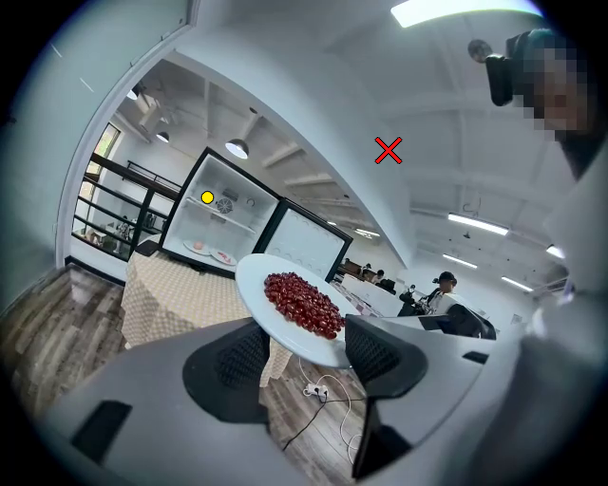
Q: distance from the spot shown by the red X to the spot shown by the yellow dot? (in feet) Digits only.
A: 10.5
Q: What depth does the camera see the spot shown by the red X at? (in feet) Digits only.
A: 7.7
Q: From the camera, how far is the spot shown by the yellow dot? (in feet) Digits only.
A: 2.2
